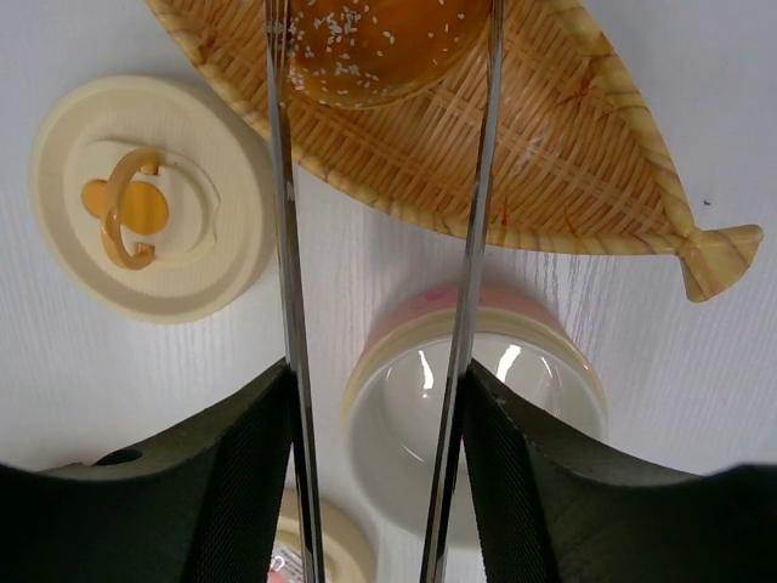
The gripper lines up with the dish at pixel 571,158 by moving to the right.
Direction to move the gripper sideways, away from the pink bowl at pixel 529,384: left.
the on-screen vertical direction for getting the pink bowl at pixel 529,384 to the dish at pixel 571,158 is up
